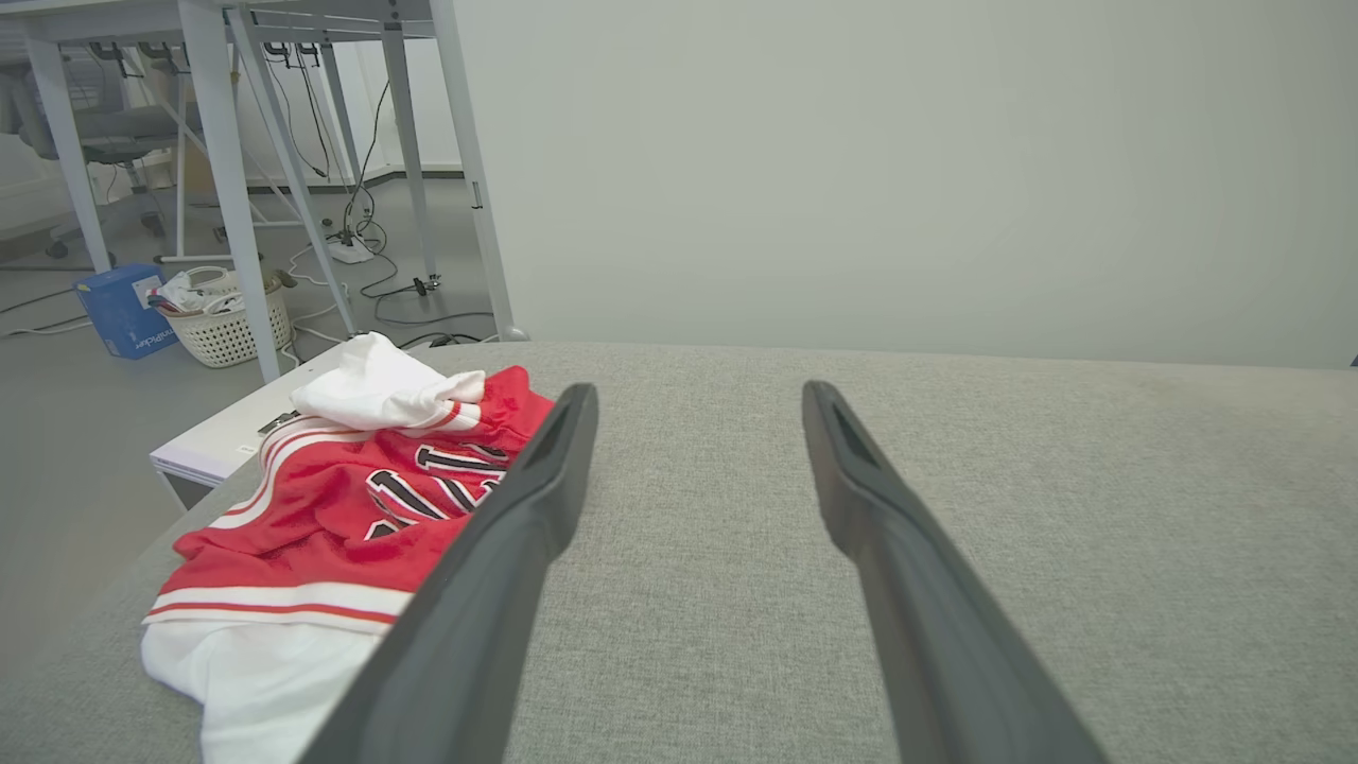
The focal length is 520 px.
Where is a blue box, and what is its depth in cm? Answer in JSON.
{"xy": [134, 330], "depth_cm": 122.2}
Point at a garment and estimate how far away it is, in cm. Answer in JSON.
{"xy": [294, 582], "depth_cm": 24.6}
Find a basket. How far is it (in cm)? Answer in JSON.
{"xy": [214, 332], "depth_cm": 114.4}
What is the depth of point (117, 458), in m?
0.927
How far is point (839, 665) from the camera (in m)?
0.219
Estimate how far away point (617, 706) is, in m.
0.209
